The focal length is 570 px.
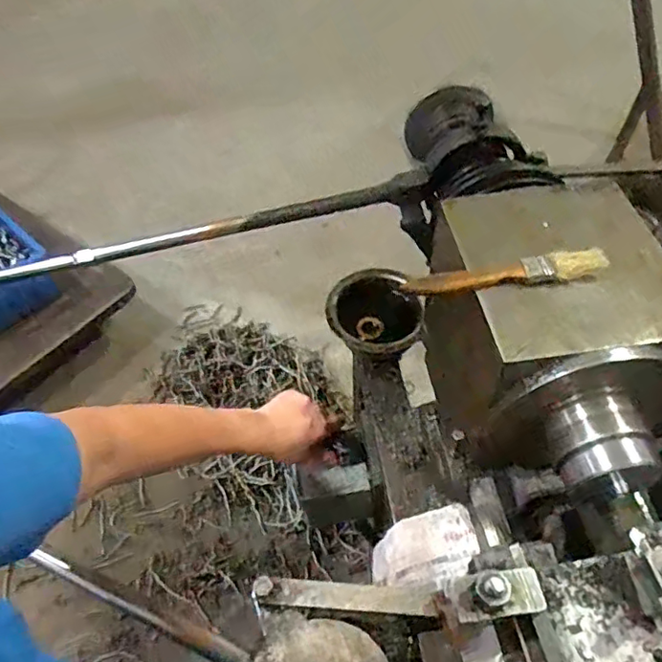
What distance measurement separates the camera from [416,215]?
0.619 meters

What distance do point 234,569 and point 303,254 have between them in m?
0.983

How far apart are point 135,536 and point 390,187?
1.091 m

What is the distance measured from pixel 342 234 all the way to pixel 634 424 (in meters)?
1.488

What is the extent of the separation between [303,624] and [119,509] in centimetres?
110.2

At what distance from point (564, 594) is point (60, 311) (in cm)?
139.3

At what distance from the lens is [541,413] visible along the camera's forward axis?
42.4 cm

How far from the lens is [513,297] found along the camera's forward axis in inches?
16.55

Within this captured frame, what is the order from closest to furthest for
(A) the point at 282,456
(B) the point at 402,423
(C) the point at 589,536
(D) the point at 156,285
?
(C) the point at 589,536 → (A) the point at 282,456 → (B) the point at 402,423 → (D) the point at 156,285

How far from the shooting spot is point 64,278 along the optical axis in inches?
56.32

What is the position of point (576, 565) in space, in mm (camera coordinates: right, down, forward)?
(169, 162, 396)

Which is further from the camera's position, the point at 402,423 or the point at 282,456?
the point at 402,423

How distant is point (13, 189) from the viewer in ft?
8.168

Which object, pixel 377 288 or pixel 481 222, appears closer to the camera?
pixel 481 222

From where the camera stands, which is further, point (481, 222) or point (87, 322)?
point (87, 322)

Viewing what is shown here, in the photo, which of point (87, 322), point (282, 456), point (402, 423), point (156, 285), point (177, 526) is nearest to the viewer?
point (282, 456)

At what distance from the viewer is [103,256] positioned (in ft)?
2.061

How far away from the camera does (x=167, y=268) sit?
1671mm

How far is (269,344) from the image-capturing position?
151.0 cm

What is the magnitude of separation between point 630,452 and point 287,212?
1.319ft

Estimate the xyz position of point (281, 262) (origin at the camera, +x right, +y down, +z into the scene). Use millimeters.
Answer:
(-159, -221, 1853)

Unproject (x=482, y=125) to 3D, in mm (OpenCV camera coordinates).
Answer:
(150, -203, 569)

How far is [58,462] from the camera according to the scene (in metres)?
0.356
